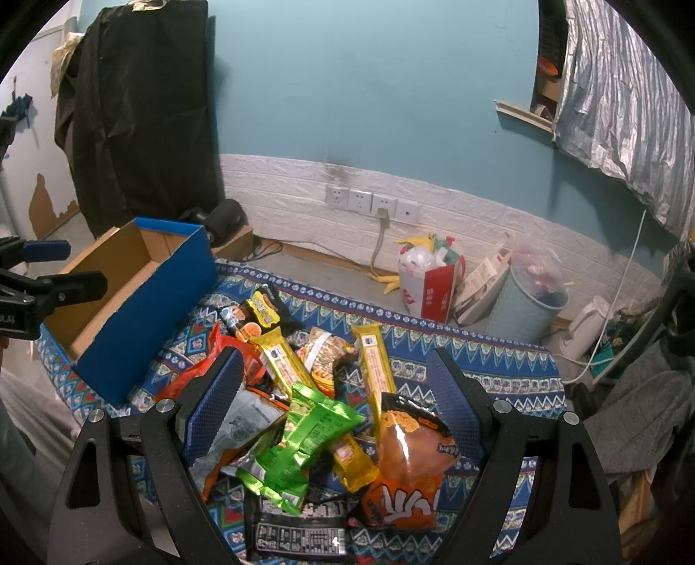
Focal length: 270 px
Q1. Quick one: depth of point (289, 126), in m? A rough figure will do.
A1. It's roughly 0.81 m from the lens.

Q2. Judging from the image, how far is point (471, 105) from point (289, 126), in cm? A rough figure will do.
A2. Estimated: 60 cm.

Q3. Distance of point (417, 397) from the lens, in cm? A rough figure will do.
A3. 33 cm from the camera.

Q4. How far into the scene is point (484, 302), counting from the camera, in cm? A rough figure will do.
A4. 80 cm.

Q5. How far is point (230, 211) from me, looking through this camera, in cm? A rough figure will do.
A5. It's 104 cm away.

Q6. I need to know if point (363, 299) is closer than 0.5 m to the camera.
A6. No

